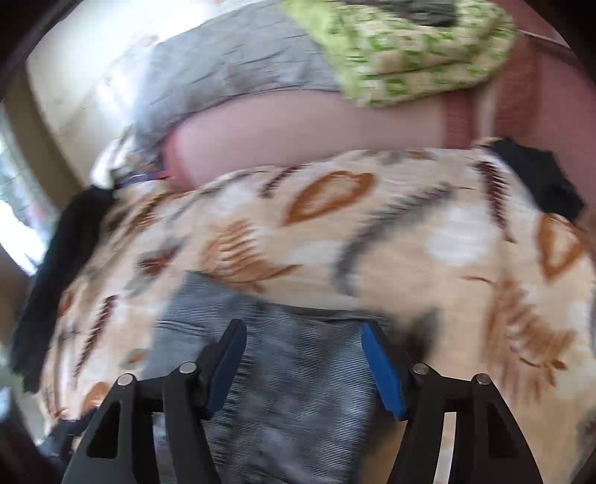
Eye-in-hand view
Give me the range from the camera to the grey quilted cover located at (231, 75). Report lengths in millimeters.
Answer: Around 336 millimeters.
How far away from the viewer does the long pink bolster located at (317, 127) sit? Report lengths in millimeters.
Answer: Around 407 millimeters.
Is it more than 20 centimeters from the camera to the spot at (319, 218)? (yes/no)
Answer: Yes.
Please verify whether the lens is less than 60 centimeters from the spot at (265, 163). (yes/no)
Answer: Yes.
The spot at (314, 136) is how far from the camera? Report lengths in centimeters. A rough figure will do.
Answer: Estimated at 42 centimeters.
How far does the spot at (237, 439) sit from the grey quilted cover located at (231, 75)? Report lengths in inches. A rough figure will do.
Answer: I'd say 22 inches.
